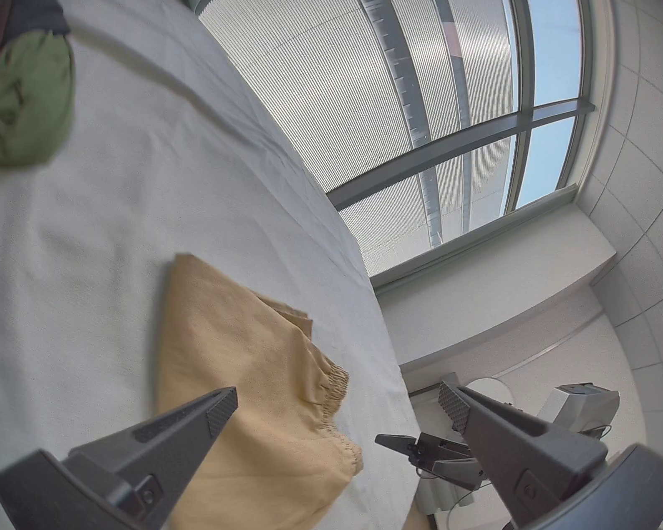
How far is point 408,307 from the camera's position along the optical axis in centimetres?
196.9

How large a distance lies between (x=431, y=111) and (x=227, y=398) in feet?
5.173

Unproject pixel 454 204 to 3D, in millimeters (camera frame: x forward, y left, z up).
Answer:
(1652, -1036, 521)

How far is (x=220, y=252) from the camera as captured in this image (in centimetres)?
24.2

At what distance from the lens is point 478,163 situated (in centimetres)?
136.7

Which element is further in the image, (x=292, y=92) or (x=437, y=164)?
(x=437, y=164)

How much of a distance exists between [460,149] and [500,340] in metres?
2.094

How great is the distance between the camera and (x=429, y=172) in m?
1.360

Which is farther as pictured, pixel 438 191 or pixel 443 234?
pixel 443 234

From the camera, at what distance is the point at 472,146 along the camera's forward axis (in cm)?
118.1

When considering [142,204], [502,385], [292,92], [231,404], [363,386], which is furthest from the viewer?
[502,385]

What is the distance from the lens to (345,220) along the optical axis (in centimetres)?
157.4

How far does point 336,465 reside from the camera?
0.162 m

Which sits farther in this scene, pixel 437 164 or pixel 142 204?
pixel 437 164

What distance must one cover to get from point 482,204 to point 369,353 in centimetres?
188.4

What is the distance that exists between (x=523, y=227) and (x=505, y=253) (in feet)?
1.266

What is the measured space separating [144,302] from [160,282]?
0.024 metres

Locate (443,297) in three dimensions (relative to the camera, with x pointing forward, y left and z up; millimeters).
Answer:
(1861, -1050, -297)

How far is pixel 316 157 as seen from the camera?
1223 millimetres

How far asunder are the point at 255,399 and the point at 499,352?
9.169 feet

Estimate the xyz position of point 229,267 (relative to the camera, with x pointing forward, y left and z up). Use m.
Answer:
(0.244, 0.122, -0.002)

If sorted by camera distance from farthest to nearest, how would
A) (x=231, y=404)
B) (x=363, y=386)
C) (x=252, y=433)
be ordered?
(x=363, y=386) > (x=252, y=433) > (x=231, y=404)

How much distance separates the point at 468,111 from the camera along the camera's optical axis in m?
1.105
